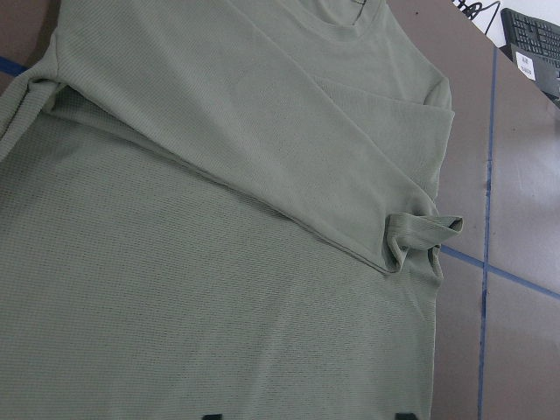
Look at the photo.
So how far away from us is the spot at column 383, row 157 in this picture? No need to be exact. 49 cm
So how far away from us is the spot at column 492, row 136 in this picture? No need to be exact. 68 cm
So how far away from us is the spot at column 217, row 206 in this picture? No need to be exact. 36 cm
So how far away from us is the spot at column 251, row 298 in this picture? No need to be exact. 37 cm
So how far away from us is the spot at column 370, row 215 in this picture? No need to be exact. 47 cm
